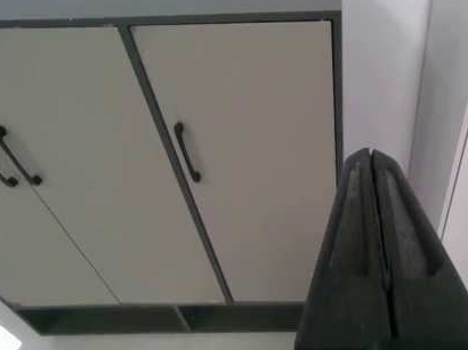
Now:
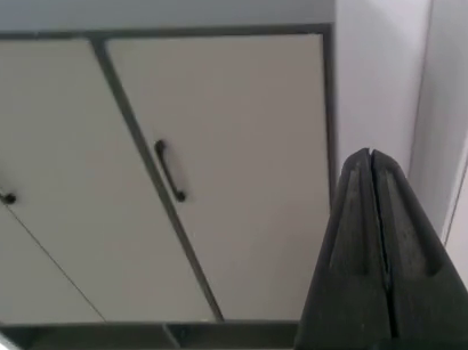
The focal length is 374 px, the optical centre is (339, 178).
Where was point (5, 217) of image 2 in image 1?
[31, 198]
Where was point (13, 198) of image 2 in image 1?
[39, 180]
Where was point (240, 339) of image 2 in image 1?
[248, 321]
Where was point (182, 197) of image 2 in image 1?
[197, 178]
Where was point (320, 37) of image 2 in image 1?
[329, 23]
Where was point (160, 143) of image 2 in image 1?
[179, 125]
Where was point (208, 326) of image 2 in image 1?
[218, 308]
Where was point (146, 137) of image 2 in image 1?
[166, 119]
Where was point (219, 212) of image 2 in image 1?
[232, 193]
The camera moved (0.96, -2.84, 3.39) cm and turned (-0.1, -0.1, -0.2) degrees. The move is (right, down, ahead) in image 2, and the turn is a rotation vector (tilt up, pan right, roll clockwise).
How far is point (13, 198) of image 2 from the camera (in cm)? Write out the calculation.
Match in image 1: (39, 180)
Lens distortion: small
With the camera's turn undone = (39, 180) rotated by (0.1, 0.1, 0.2) degrees = (40, 178)
Disparity in x = 40 − 13 = 27 px
Pixels from centre = 40 − 339 = -299 px
Depth = (focal length × move right − pixels from centre × move ahead) / disparity = (374 × 0.96 − (-299) × 3.39) / 27 = (359.04 − (-1013.61)) / 27 = 1372.65 / 27 = 50.8 cm
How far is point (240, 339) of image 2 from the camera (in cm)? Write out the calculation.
Match in image 1: (248, 321)
Lens distortion: small
With the camera's turn undone = (248, 321) rotated by (0.1, 0.1, 0.2) degrees = (248, 320)
Disparity in y = 320 − 339 = -19 px
Pixels from centre = 320 − 178 = 142 px
Depth = (focal length × move down − pixels from centre × move ahead) / disparity = (374 × (-2.84) − 142 × 3.39) / (-19) = (-1062.16 − 481.38) / (-19) = -1543.54 / (-19) = 81.2 cm
